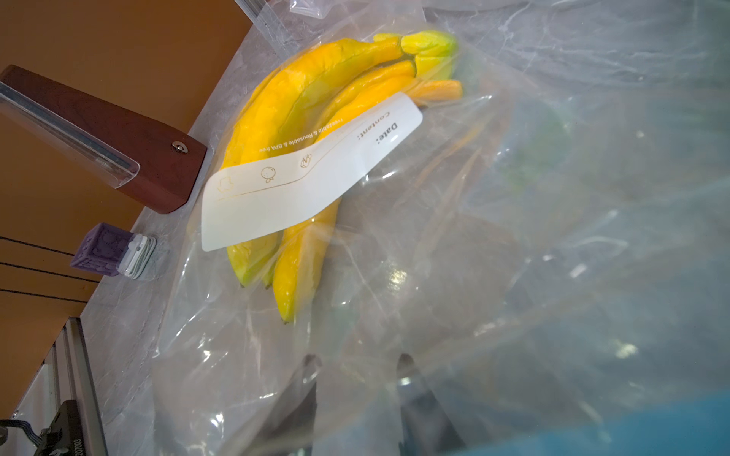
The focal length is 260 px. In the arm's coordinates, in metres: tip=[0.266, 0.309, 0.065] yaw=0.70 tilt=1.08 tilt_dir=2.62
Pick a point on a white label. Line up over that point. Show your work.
White label: at (308, 177)
Going straight down, the gripper lands at: (411, 371)
Error right in the picture ~ -0.045 m
Error up in the picture ~ 0.107 m
Picture right, in the arm's axes = (cos(yaw), sin(yaw)) = (cos(0.70), sin(0.70)) = (0.765, 0.644)
Picture up, in the arm's axes = (-sin(yaw), cos(yaw)) = (-0.644, 0.765)
Move = error right * picture right + error up * picture up = -0.045 * (0.765, 0.644) + 0.107 * (-0.644, 0.765) = (-0.103, 0.053) m
Target = tip + move = (0.266, 0.309) + (-0.103, 0.053) = (0.163, 0.362) m
Length of the move = sqrt((-0.103)**2 + 0.053**2) = 0.116 m
Already lined up (within 0.02 m)? 0.116 >= 0.02, so no
